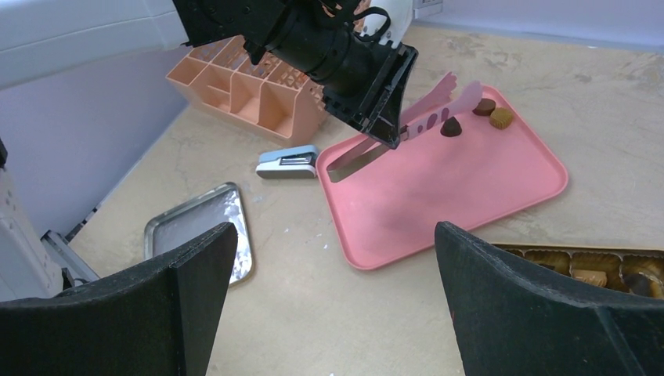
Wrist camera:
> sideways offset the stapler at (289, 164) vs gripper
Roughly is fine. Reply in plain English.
That's 8 cm left.
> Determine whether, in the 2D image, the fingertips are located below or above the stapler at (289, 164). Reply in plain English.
In the 2D image, the fingertips are below the stapler at (289, 164).
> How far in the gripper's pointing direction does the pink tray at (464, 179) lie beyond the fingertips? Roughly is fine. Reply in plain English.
Looks like 23 cm.
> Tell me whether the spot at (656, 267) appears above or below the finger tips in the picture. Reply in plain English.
In the picture, the spot at (656, 267) is below the finger tips.
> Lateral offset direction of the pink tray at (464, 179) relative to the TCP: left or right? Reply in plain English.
Right, that's it.
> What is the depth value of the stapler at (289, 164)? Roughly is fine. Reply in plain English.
Around 55 cm.
